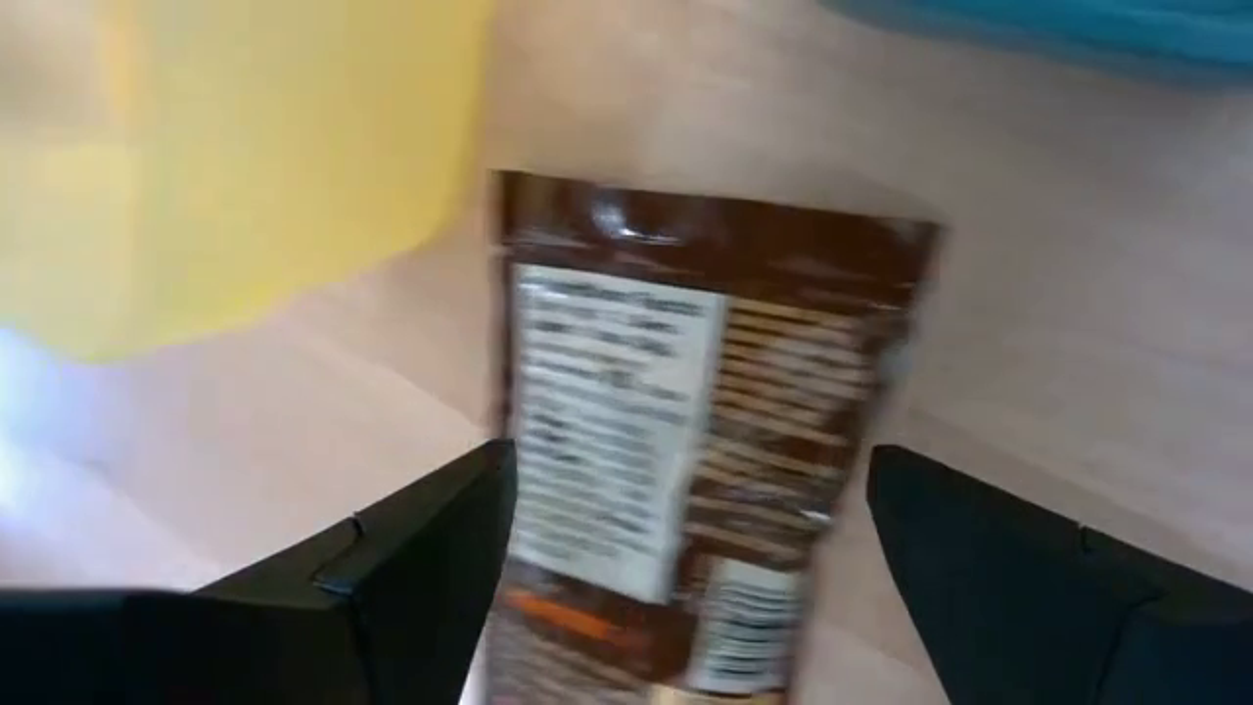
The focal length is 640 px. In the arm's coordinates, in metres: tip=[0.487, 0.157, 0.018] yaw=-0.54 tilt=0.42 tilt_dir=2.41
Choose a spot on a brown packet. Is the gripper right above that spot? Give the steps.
Brown packet: pixel (707, 326)
Where the gripper would land: (702, 455)
Offset right in the picture ≈ 0.000 m
Offset up in the picture ≈ 0.023 m
Picture right, in the arm's axes = (cos(yaw), sin(yaw)) = (cos(-0.54), sin(-0.54)) = (0.858, -0.514)
Picture up, in the arm's axes = (-sin(yaw), cos(yaw)) = (0.514, 0.858)
Move = offset right · picture right + offset up · picture up = 0.000 · (0.858, -0.514) + 0.023 · (0.514, 0.858) = (0.012, 0.020) m
New position = tip + move = (0.487, 0.157) + (0.012, 0.020) = (0.499, 0.177) m
Length of the move = √(0.012² + 0.020²) = 0.023 m
Lined up (within 0.02 m)? 0.023 ≥ 0.02, so no
